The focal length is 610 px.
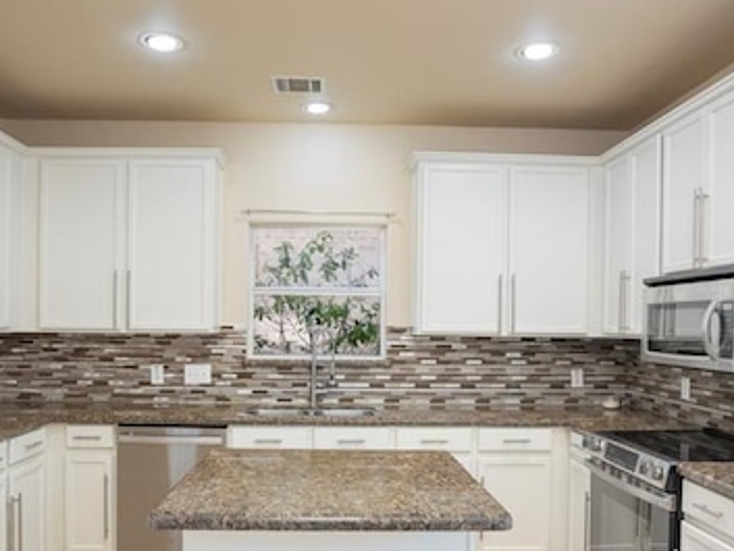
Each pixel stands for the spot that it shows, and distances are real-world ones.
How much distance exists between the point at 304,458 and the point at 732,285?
179 centimetres

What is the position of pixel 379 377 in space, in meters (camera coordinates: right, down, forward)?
(0.08, 0.67, 3.97)

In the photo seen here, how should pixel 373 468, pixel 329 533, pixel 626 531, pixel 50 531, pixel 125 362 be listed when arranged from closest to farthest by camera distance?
1. pixel 329 533
2. pixel 373 468
3. pixel 626 531
4. pixel 50 531
5. pixel 125 362

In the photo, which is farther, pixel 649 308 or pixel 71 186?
pixel 71 186

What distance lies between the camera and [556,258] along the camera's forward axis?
380 centimetres

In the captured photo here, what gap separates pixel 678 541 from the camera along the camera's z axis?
2331 mm

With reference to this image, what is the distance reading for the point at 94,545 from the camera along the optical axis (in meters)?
3.27

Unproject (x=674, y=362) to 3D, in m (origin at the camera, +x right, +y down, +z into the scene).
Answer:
(1.39, 0.41, 2.81)

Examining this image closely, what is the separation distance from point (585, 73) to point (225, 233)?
2.30m

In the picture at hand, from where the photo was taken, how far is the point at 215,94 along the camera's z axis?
356 centimetres

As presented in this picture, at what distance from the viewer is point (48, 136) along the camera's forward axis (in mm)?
4015

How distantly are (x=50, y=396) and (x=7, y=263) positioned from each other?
2.99 ft

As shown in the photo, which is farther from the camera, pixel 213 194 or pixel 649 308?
pixel 213 194

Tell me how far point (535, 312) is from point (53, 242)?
293 cm

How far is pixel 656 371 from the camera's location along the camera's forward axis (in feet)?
12.3

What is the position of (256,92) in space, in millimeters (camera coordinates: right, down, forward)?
(-623, -1009, 3525)

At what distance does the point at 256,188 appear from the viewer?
13.3 feet

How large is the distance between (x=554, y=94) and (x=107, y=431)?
314 cm

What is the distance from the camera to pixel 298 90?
349 centimetres

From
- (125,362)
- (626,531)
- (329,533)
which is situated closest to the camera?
(329,533)

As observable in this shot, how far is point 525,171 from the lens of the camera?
12.5ft

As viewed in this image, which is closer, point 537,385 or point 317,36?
point 317,36

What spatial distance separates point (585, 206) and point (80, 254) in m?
3.06
